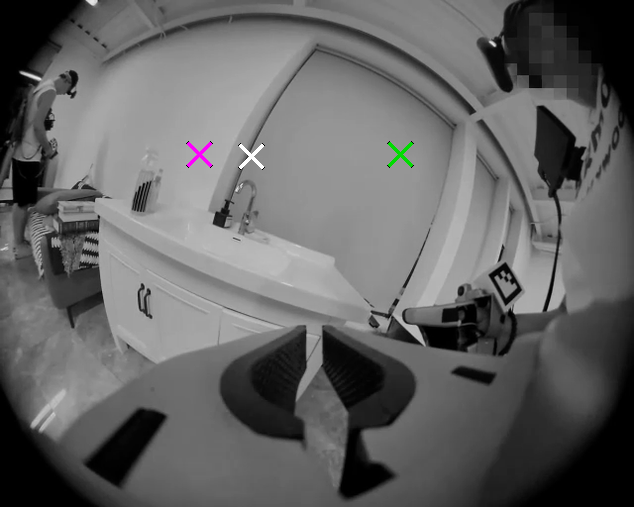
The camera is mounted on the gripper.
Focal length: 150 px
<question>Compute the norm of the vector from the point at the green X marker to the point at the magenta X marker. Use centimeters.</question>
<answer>They're about 139.5 centimeters apart.</answer>
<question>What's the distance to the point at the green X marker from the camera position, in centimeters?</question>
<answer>Around 96.7 centimeters.</answer>
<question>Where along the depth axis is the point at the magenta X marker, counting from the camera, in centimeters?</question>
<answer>63.4 centimeters or so.</answer>
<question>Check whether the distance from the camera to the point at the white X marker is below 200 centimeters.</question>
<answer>Yes</answer>
